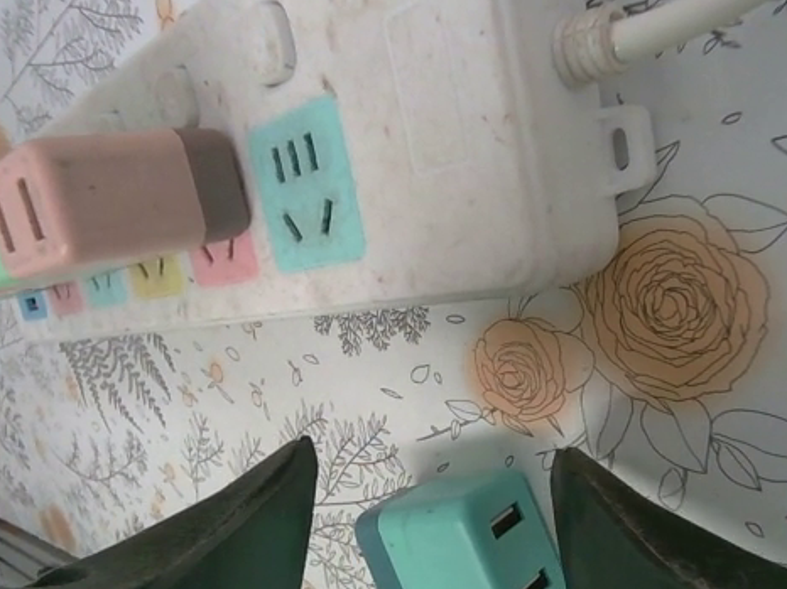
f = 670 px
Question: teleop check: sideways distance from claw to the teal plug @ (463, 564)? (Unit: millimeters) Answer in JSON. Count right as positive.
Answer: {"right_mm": 7}

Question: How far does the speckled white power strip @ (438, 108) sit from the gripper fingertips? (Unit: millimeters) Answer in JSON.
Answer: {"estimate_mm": 74}

